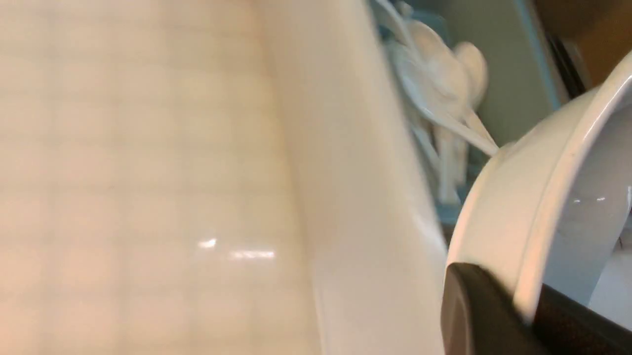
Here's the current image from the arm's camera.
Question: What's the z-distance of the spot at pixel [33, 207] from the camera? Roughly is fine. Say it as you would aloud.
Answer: three hundred twenty-three millimetres

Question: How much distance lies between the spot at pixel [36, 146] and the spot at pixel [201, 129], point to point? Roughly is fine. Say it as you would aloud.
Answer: one hundred twenty-three millimetres

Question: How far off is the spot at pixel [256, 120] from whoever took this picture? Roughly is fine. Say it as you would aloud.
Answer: four hundred twelve millimetres

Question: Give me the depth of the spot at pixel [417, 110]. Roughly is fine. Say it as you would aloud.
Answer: four hundred forty-two millimetres

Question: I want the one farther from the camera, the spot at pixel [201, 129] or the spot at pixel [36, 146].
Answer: the spot at pixel [201, 129]

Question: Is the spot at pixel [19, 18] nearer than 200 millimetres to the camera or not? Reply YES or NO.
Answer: NO

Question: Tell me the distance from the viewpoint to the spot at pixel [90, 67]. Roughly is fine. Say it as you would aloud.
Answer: three hundred seventy-one millimetres

